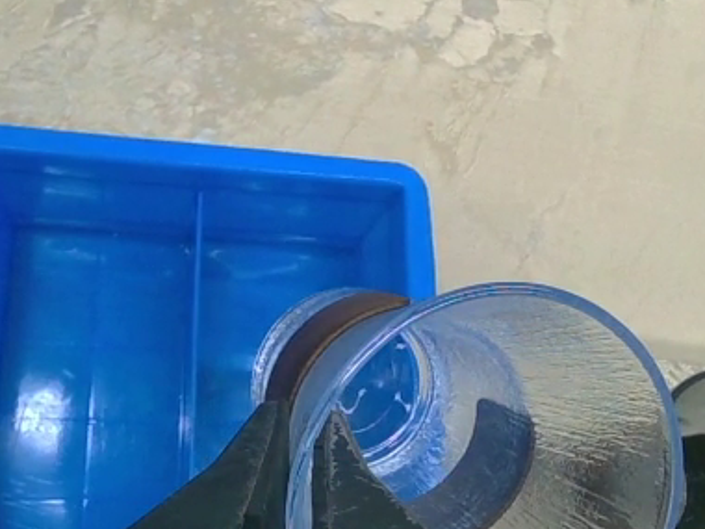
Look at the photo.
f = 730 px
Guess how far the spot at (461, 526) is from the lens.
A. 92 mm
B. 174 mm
B.
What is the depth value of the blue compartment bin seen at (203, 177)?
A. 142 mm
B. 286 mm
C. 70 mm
B.
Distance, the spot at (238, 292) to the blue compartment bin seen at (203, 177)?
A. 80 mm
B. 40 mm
A.
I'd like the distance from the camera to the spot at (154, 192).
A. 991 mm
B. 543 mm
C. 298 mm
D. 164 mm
C.
